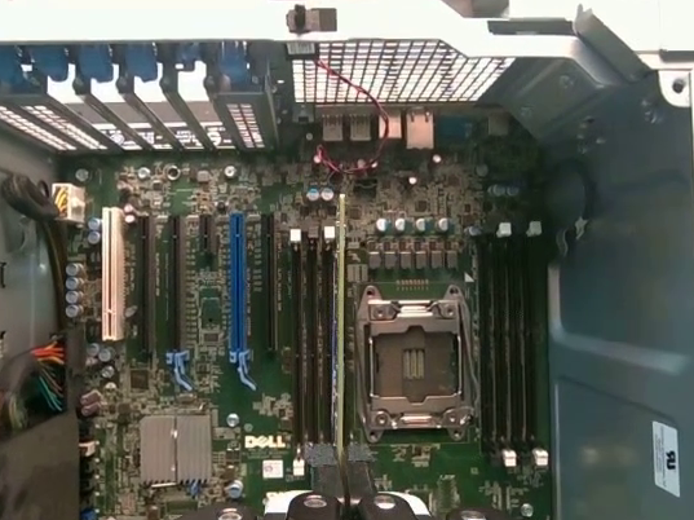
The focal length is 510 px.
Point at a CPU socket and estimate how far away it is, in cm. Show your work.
Location: (415, 374)
Endpoints: (415, 301), (417, 429)
Span in the image = sqrt((417 - 415)**2 + (429 - 301)**2) = 128 px
Actual span ~ 8.4 cm
Depth = focal length * actual span / span in the image = 510 * 8.4 / 128 = 33.5 cm
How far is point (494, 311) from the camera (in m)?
0.343
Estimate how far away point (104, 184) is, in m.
0.343
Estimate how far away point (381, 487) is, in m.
0.337
